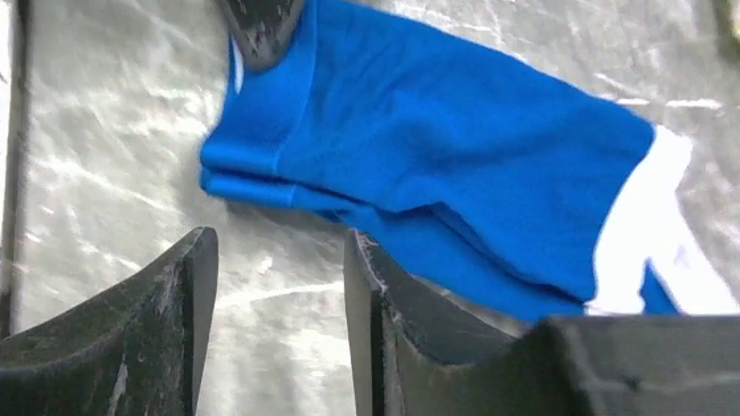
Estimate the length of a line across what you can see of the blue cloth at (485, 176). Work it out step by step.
Real size ≈ 18.2 cm
Edges: (232, 73), (649, 243)
Apparent size = √((649 − 232)² + (243 − 73)²) = 450 px
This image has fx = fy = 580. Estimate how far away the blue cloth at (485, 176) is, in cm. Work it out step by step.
Depth = focal length × real size / apparent size = 580 × 18.2 / 450 = 23.5 cm
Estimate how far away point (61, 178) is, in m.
0.214
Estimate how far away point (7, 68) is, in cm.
21.8
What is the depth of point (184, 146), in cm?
22.6
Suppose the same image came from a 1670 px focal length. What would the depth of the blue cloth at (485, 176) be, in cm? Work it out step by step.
Depth = focal length × real size / apparent size = 1670 × 18.2 / 450 = 67.5 cm
